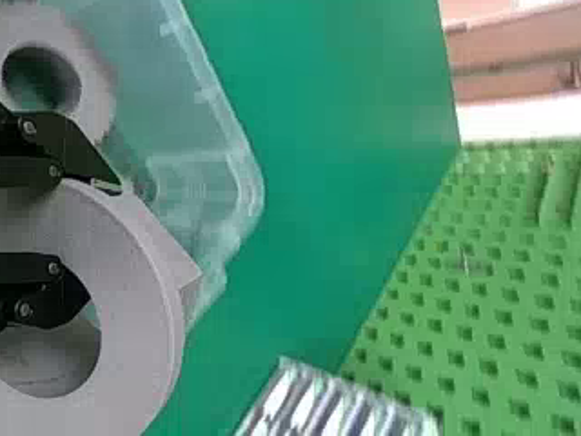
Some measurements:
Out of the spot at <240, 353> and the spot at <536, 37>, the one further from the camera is the spot at <536, 37>.
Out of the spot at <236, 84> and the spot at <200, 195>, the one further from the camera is the spot at <236, 84>.
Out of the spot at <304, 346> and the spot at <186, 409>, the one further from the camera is the spot at <304, 346>.
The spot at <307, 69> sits 57.2 centimeters from the camera.
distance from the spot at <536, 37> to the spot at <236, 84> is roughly 182.6 centimeters
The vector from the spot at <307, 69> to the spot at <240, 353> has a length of 40.8 centimeters.
